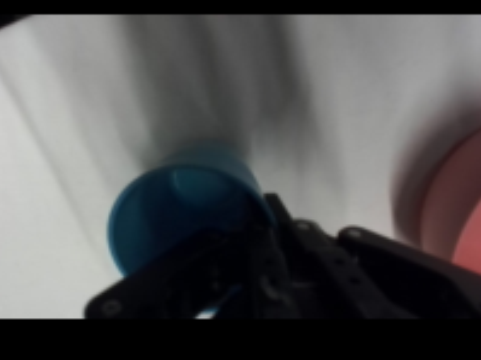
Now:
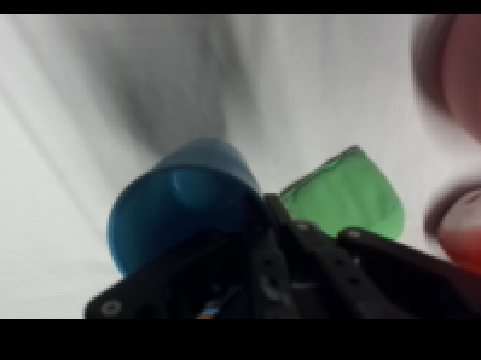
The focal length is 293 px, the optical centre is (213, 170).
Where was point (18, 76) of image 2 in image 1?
[1, 198]
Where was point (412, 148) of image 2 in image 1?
hidden
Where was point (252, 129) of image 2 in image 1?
hidden
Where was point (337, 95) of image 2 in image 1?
hidden
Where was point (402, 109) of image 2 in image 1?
hidden
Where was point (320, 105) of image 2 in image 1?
hidden
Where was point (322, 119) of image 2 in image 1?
hidden
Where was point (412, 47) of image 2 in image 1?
[391, 195]
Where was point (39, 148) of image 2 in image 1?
[16, 259]
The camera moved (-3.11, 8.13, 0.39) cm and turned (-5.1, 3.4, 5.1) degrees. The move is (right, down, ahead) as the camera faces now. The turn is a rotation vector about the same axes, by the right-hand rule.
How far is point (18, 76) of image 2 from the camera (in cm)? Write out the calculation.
Same point in image 1: (1, 198)
Lens distortion: small
Corrected for the turn = (1, 198) rotated by (5.1, -3.4, -5.1) degrees = (-23, 193)
Disparity in y = 193 - 76 = 117 px
Pixels from centre = 193 - 170 = 23 px
Depth = (focal length × move down - pixels from centre × move ahead) / disparity = (293 × 8.13 - 23 × 0.39) / 117 = (2382.09 - 8.97) / 117 = 2373.12 / 117 = 20.3 cm
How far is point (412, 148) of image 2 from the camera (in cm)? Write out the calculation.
Same point in image 1: hidden, so can't triangulate
Depth ≈ 25.7 cm
